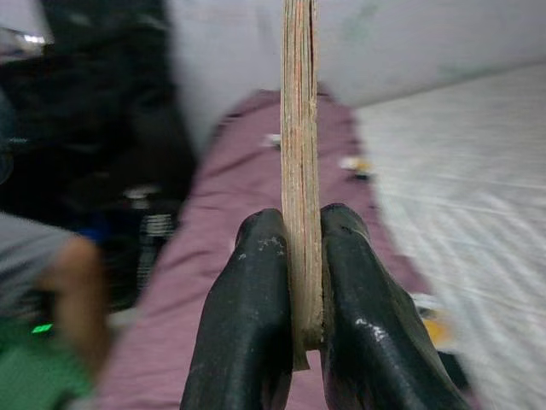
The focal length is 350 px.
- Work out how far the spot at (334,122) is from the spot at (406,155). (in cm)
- 28.3 cm
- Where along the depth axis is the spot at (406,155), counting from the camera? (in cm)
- 85.6 cm
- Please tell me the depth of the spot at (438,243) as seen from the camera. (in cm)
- 56.1 cm
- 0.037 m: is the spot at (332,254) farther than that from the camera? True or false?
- True
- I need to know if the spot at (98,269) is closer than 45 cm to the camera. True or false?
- False
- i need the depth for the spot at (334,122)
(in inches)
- 41.9 in
